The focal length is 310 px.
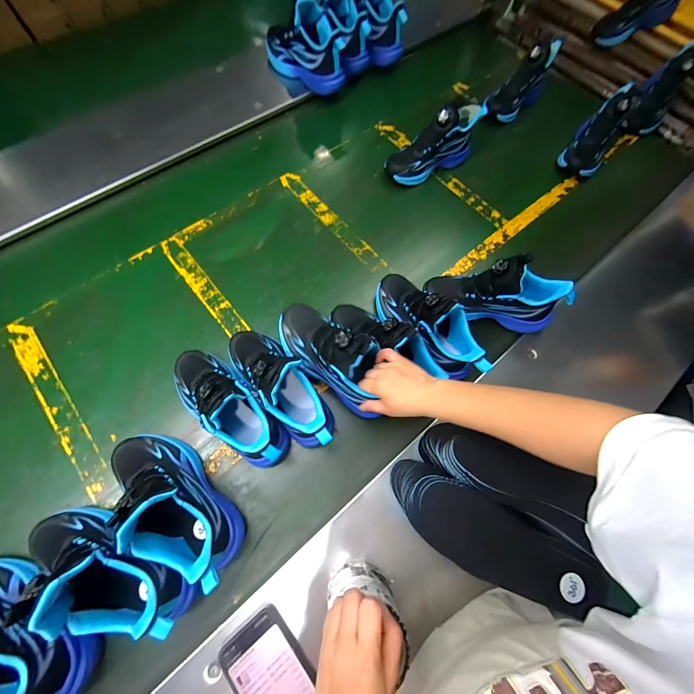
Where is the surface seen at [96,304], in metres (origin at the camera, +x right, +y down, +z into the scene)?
(-0.471, -0.080, 0.576)

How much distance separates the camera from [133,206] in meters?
0.68

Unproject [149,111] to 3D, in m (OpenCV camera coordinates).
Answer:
(-0.513, -0.611, 0.795)

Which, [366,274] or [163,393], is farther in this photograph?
[366,274]

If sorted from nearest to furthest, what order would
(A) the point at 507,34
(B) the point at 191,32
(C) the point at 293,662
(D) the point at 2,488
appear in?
1. (C) the point at 293,662
2. (D) the point at 2,488
3. (A) the point at 507,34
4. (B) the point at 191,32

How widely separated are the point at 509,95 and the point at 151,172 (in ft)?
3.17

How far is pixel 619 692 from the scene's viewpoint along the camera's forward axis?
157mm

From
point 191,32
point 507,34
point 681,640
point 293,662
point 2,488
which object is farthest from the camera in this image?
point 191,32

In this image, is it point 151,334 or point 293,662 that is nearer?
point 293,662

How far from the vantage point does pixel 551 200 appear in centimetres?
75.9

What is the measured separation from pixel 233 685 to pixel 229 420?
32.0 centimetres

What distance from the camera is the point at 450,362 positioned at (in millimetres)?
488

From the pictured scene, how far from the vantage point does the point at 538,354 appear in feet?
1.86

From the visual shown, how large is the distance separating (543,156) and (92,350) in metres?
1.52

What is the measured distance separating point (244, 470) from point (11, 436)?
37.8 cm

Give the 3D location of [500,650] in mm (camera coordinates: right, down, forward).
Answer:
(102, 202, 205)

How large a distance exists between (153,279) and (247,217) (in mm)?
233

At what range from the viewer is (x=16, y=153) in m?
0.69

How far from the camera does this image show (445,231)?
69.9cm

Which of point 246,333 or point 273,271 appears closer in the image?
point 246,333

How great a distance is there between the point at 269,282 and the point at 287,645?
0.56 m

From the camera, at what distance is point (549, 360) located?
0.58 meters

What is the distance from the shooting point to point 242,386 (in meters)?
0.43
